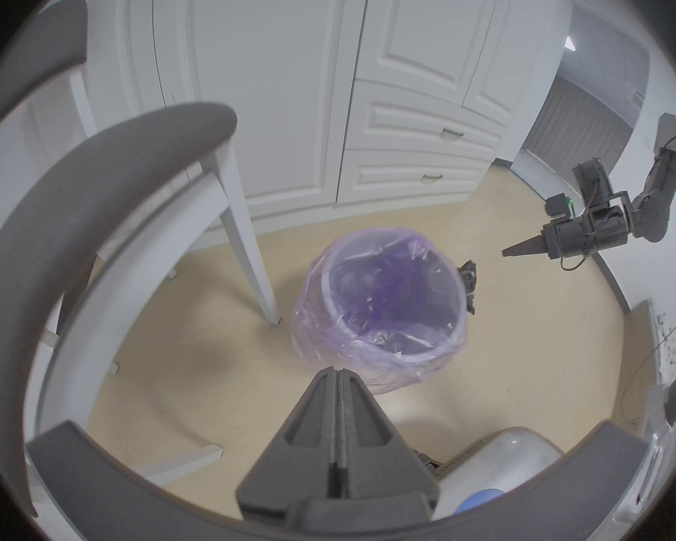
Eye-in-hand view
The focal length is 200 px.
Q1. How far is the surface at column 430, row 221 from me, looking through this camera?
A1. Around 78.3 cm.

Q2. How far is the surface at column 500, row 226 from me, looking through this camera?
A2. Around 87.6 cm.

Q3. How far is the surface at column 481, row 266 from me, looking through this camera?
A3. Around 66.9 cm.

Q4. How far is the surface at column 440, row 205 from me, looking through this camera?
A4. Around 87.7 cm.

